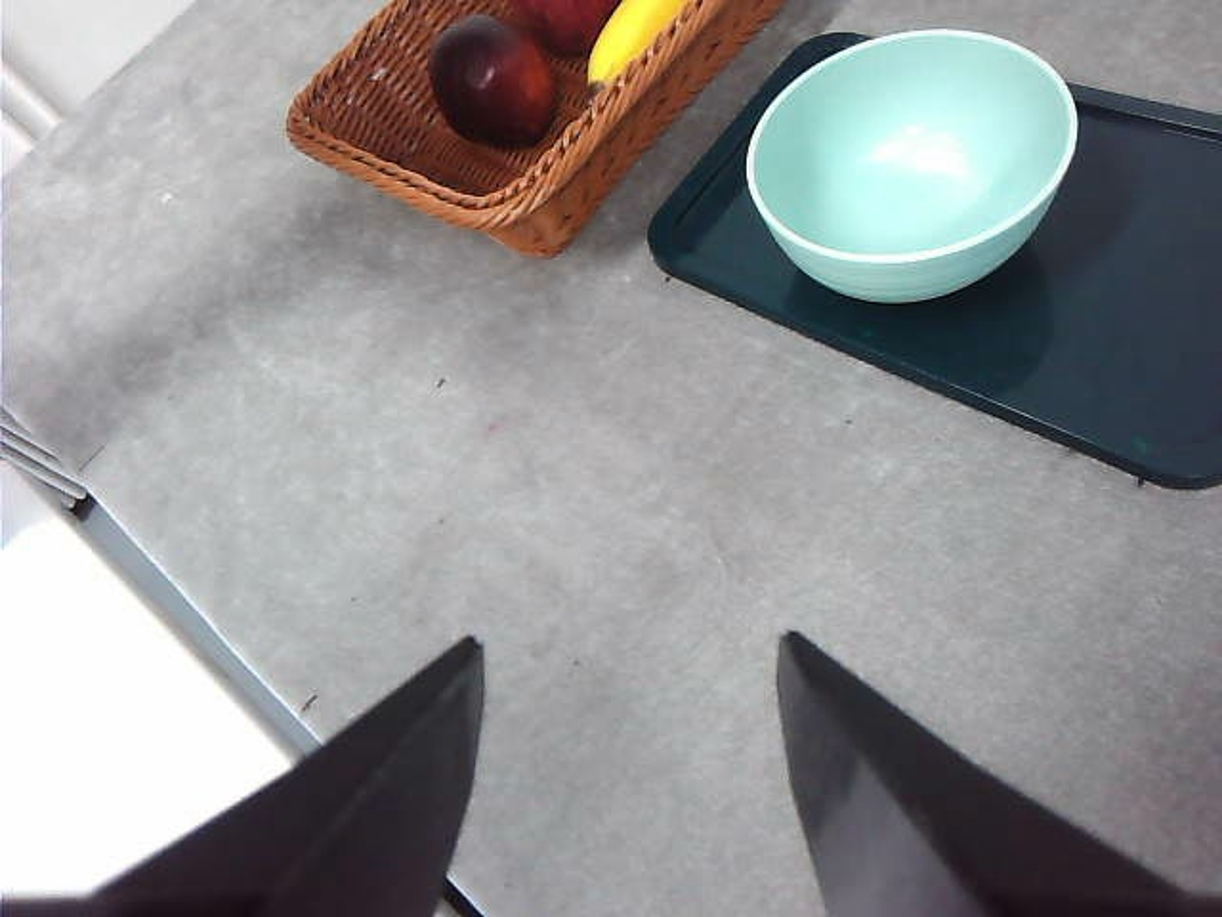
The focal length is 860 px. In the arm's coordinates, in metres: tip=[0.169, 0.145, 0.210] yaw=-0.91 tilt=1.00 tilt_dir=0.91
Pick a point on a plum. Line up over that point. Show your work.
Plum: pixel (493, 81)
Spot straight below the gripper: (829, 864)
Offset right in the picture: about -0.115 m
Offset up in the picture: about 0.353 m
Picture right, in the arm's axes = (cos(yaw), sin(yaw)) = (cos(-0.91), sin(-0.91)) = (0.614, -0.790)
Picture up, in the arm's axes = (-sin(yaw), cos(yaw)) = (0.790, 0.614)
Move = offset right * picture right + offset up * picture up = -0.115 * (0.614, -0.790) + 0.353 * (0.790, 0.614) = (0.208, 0.308) m
Goal = tip + move = (0.169, 0.145) + (0.208, 0.308) = (0.377, 0.453) m
Length of the move = sqrt(0.208^2 + 0.308^2) = 0.372 m
Lined up before moving (within 0.02 m)? 0.372 >= 0.02, so no
